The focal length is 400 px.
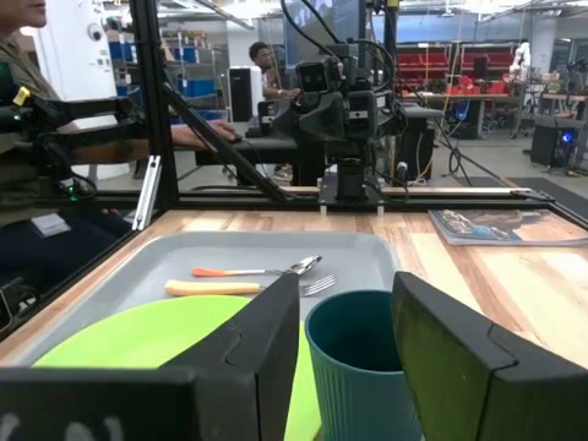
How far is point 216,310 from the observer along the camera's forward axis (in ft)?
1.334

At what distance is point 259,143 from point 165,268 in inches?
24.50

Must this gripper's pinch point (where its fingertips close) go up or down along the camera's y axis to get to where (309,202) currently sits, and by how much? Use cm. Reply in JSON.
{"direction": "up", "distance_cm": 5.3}

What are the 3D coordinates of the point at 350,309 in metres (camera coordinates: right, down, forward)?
(0.037, 0.058, 0.258)

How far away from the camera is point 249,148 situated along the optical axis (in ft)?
3.555

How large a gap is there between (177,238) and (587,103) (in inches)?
190.18

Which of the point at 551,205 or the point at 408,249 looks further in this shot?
the point at 551,205

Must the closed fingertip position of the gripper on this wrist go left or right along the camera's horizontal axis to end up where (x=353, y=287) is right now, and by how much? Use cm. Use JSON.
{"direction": "right", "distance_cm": 5.7}

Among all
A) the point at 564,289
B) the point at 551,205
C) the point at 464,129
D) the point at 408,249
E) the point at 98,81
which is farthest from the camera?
the point at 464,129

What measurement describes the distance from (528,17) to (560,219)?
184.26 inches

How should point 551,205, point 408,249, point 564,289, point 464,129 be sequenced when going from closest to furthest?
point 564,289, point 408,249, point 551,205, point 464,129

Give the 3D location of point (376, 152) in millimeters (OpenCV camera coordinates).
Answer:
(154, -126, 738)

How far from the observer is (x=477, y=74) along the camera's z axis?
429.6 cm

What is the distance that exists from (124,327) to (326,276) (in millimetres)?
238

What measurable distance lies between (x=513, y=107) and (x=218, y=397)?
202.28 inches

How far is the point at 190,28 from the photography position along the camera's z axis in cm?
428.1

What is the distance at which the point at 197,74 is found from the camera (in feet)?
14.096

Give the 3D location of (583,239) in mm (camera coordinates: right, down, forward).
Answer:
(437, 29, 582)

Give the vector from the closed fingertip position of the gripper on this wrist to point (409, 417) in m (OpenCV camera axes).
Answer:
(0.047, 0.084, 0.096)

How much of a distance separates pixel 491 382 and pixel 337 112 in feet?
1.735

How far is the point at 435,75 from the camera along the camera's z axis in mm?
4387

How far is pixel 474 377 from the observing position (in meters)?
0.062

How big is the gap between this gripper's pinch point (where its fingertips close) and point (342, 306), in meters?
0.151

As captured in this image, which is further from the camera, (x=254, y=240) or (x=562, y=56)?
(x=562, y=56)

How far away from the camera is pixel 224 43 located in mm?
4294

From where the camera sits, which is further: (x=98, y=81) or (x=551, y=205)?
(x=98, y=81)

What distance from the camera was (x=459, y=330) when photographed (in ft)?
0.232
